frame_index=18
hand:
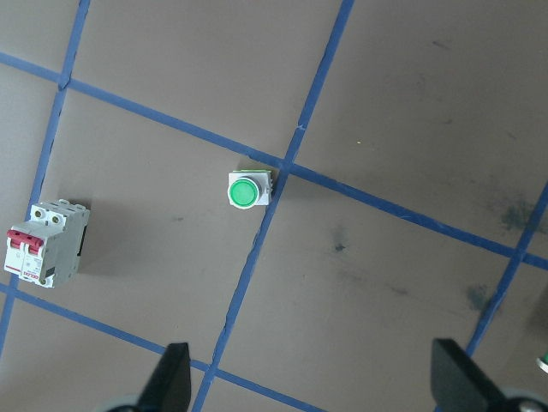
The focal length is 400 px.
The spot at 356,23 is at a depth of 36.4 centimeters.
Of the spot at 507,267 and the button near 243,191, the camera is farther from the spot at 507,267.
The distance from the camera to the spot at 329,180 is 39.0 centimeters.
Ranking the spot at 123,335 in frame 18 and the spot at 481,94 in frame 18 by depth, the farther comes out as the spot at 123,335 in frame 18.
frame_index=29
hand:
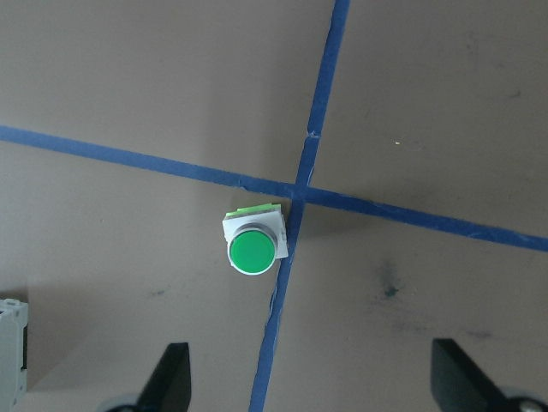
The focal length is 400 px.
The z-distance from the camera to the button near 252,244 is 21.4 centimeters.
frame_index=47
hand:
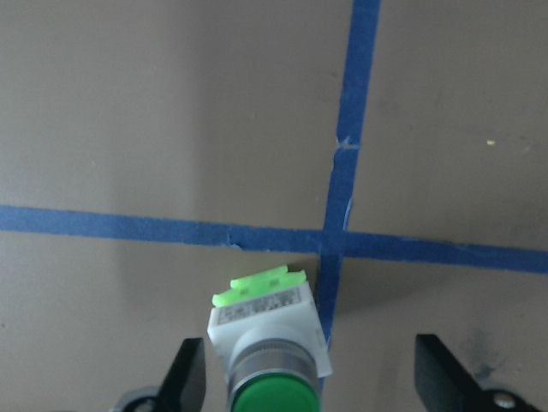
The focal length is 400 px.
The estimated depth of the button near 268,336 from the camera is 12.1 centimeters.
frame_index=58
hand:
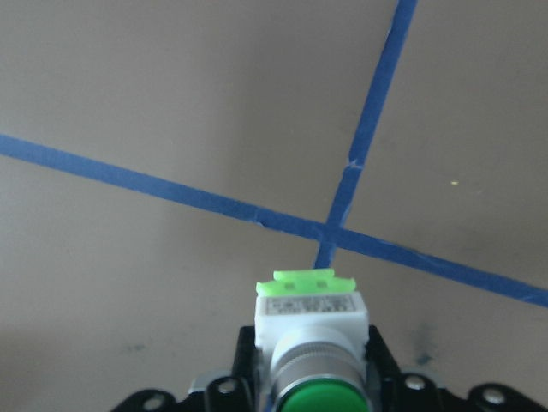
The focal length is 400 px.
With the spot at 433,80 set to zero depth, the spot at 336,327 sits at -7.6 centimeters.
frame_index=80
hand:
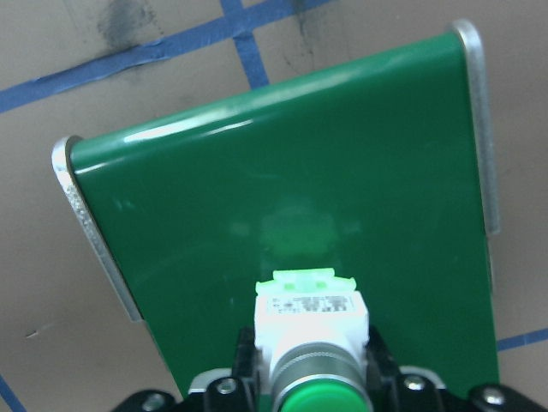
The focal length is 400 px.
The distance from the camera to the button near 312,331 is 12.9 centimeters.
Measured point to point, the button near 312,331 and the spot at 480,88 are 10.2 centimeters apart.
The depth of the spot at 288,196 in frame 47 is 15.5 centimeters.
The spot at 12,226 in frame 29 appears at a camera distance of 27.5 centimeters.
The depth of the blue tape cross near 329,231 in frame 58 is 21.6 centimeters.
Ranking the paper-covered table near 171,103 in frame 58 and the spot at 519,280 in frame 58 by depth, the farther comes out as the spot at 519,280 in frame 58.
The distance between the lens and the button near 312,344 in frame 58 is 12.2 centimeters.
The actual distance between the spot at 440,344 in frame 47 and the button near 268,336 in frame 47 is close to 6.2 centimeters.
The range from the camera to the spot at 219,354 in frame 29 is 29.1 centimeters.
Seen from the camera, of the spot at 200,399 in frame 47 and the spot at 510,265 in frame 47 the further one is the spot at 510,265 in frame 47.
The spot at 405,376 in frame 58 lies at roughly 11.5 centimeters from the camera.
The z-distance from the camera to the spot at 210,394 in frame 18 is 43.9 centimeters.
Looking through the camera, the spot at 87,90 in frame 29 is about 26.0 centimeters away.
